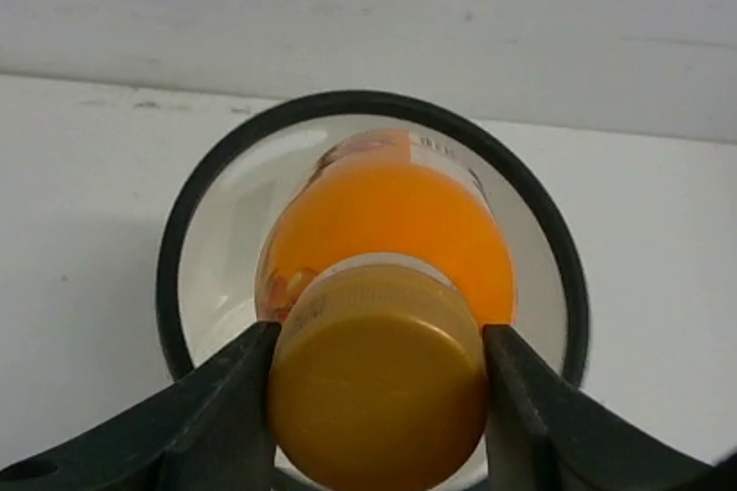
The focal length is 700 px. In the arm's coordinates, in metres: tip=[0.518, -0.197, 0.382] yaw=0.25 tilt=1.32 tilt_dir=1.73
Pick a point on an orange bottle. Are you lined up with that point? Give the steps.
Orange bottle: at (377, 296)
Where the gripper would land if lowered straight down: (380, 339)
Error right in the image ≈ -0.008 m
Error up in the image ≈ -0.001 m
Image right, in the arm's axes = (cos(yaw), sin(yaw)) = (cos(0.25), sin(0.25)) = (0.969, 0.247)
Image up, in the arm's axes = (-sin(yaw), cos(yaw)) = (-0.247, 0.969)
Move = error right × image right + error up × image up = -0.008 × (0.969, 0.247) + (-0.001) × (-0.247, 0.969) = (-0.008, -0.003) m
Target = tip + move = (0.518, -0.197) + (-0.008, -0.003) = (0.510, -0.200) m
Length of the move = √((-0.008)² + (-0.003)²) = 0.009 m
Lined up (within 0.02 m)? 0.009 < 0.02, so yes
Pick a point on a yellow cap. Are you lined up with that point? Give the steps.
Yellow cap: at (377, 382)
Where the gripper would land if lowered straight down: (380, 339)
Error right in the image ≈ -0.007 m
Error up in the image ≈ -0.015 m
Image right, in the arm's axes = (cos(yaw), sin(yaw)) = (cos(0.25), sin(0.25)) = (0.969, 0.247)
Image up, in the arm's axes = (-sin(yaw), cos(yaw)) = (-0.247, 0.969)
Move = error right × image right + error up × image up = -0.007 × (0.969, 0.247) + (-0.015) × (-0.247, 0.969) = (-0.003, -0.016) m
Target = tip + move = (0.518, -0.197) + (-0.003, -0.016) = (0.515, -0.213) m
Length of the move = √((-0.003)² + (-0.016)²) = 0.016 m
Lined up (within 0.02 m)? 0.016 < 0.02, so yes
